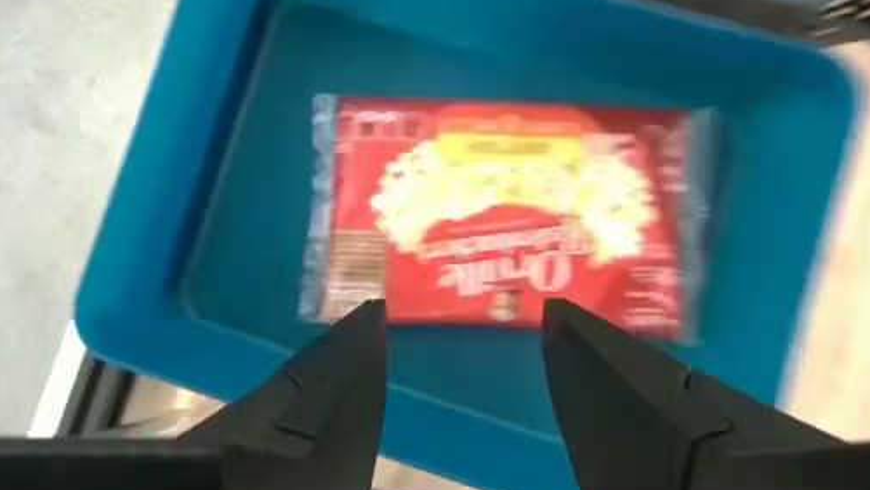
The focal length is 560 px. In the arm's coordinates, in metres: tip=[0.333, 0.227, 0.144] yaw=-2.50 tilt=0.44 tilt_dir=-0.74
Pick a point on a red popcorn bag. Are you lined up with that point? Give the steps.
Red popcorn bag: at (509, 216)
Where the gripper would land: (470, 291)
Error right in the image ≈ 0.017 m
Error up in the image ≈ 0.032 m
Image right, in the arm's axes = (cos(yaw), sin(yaw)) = (cos(-2.50), sin(-2.50)) = (-0.801, -0.598)
Image up, in the arm's axes = (-sin(yaw), cos(yaw)) = (0.598, -0.801)
Move = error right × image right + error up × image up = 0.017 × (-0.801, -0.598) + 0.032 × (0.598, -0.801) = (0.006, -0.036) m
New position = tip + move = (0.333, 0.227) + (0.006, -0.036) = (0.339, 0.191) m
Length of the move = √(0.006² + (-0.036)²) = 0.036 m
Lined up (within 0.02 m)? 0.036 ≥ 0.02, so no
